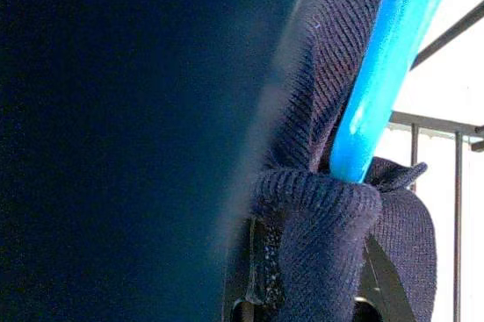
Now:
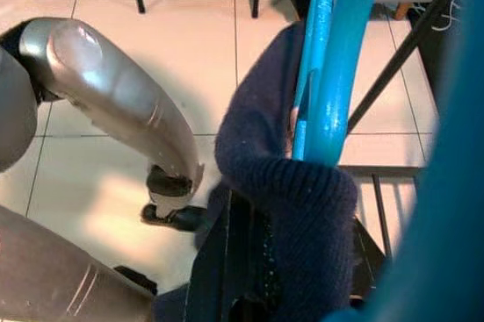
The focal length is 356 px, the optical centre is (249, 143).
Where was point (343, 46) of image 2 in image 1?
moved
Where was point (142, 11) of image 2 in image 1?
out of view
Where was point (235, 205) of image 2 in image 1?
on the gripper
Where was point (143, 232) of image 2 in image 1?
hidden
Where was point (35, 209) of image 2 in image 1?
hidden
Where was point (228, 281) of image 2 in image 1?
on the gripper
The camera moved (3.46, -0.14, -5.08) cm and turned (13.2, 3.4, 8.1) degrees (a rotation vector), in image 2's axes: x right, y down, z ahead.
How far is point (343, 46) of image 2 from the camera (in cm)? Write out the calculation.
Match in image 1: it moved, so can't triangulate
Estimated depth ~ 6.2 cm
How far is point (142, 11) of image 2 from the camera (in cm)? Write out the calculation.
Match in image 1: out of view, so can't triangulate
Estimated depth ~ 120.6 cm
